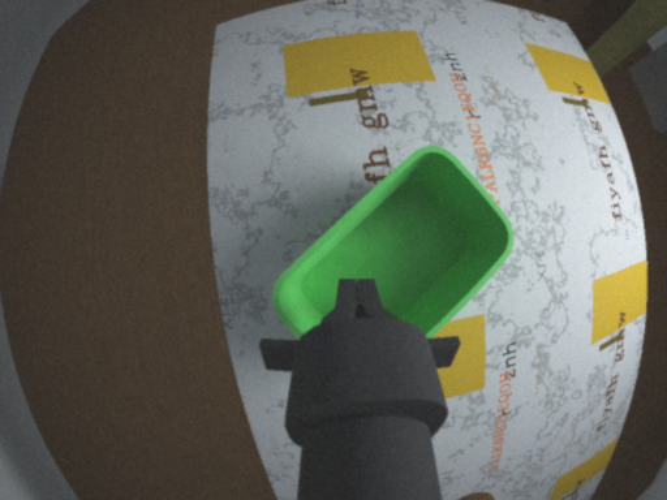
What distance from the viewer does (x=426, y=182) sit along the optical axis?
233 millimetres

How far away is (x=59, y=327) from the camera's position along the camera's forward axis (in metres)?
1.282

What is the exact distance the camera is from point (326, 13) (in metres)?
0.261

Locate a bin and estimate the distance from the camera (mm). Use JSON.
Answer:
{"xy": [404, 246], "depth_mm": 245}

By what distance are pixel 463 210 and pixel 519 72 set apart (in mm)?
244

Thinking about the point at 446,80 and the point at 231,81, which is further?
the point at 231,81

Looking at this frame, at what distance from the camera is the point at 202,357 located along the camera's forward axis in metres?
1.162

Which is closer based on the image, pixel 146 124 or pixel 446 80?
pixel 446 80

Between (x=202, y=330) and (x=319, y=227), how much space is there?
117.9 centimetres

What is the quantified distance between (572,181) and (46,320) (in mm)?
3084

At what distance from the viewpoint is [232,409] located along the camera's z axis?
1145 millimetres

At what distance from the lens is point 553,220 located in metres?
0.234

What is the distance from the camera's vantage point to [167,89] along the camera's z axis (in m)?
1.227

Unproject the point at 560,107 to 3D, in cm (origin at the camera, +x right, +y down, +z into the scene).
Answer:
(30.8, -19.4, 23.4)

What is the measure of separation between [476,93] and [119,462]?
2.982m

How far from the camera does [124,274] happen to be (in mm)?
1214

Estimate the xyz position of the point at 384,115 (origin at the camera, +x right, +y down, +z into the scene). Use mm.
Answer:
(54, -141, 252)
